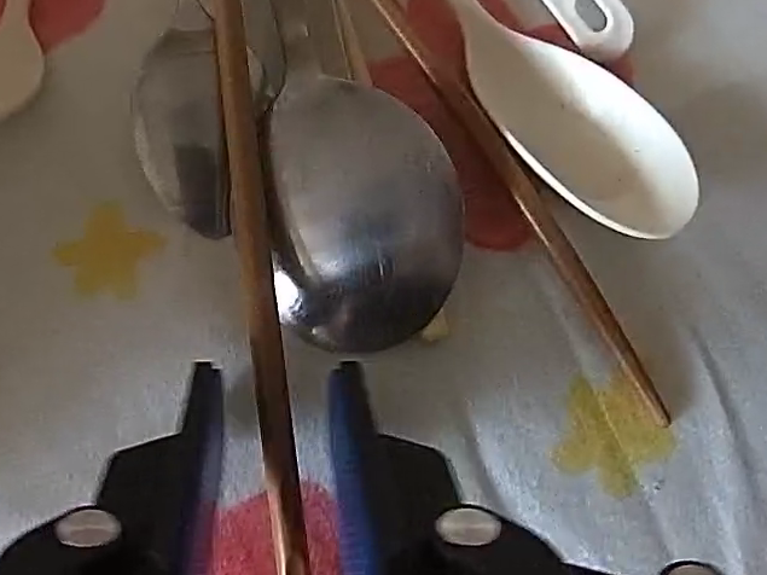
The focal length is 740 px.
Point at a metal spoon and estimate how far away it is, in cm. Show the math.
Location: (370, 226)
Edge pixels: (265, 132), (422, 121)
Apparent span = √((422 − 265)² + (132 − 121)²) = 157 px
Real span ≈ 2.9 cm
Distance from the camera = focal length × real span ÷ apparent span = 740 × 2.9 ÷ 157 = 13.7 cm
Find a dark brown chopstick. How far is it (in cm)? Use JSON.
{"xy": [234, 91], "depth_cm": 14.3}
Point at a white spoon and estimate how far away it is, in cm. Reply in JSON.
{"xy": [570, 117], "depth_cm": 14.9}
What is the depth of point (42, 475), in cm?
12.6
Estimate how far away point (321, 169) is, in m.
0.133
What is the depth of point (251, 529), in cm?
12.2
